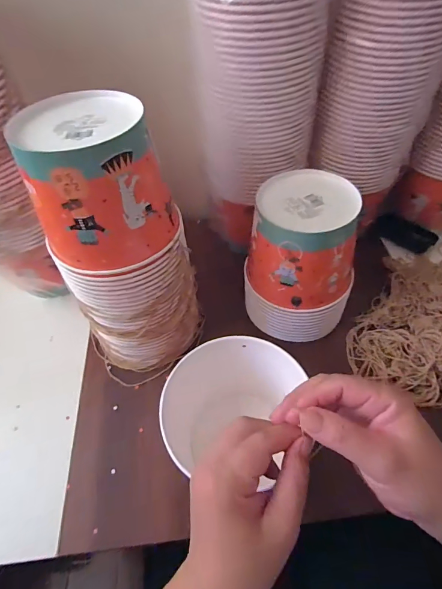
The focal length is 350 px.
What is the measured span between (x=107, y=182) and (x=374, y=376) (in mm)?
438

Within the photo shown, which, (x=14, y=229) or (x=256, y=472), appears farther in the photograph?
(x=14, y=229)

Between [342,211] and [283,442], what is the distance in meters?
0.294

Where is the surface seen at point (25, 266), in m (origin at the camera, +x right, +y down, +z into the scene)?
(-0.315, -0.046, 0.559)

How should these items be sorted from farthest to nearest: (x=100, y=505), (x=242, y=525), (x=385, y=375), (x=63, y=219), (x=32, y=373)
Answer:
(x=32, y=373) → (x=385, y=375) → (x=100, y=505) → (x=63, y=219) → (x=242, y=525)

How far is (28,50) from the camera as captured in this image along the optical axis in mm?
486

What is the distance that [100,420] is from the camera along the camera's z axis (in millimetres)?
497

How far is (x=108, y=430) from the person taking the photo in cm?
48.5

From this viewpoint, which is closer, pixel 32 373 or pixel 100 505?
pixel 100 505

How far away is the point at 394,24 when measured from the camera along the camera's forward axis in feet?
1.291

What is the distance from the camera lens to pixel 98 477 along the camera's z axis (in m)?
0.447

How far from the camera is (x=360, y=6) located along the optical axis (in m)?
0.397

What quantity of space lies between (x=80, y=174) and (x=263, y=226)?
0.214 m

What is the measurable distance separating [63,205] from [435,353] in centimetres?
49.2

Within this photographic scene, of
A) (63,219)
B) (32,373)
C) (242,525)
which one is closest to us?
(242,525)

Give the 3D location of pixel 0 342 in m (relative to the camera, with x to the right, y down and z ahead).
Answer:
(-0.363, 0.079, 0.570)

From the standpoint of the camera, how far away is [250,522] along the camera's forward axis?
210 mm

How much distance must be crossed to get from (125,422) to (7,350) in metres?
0.240

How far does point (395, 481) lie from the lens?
0.681 ft

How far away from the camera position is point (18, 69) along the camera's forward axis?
49.2 centimetres

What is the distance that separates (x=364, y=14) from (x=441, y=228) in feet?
1.328

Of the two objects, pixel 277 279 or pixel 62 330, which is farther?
pixel 62 330

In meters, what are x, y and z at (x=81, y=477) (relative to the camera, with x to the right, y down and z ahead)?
(-0.180, 0.237, 0.449)
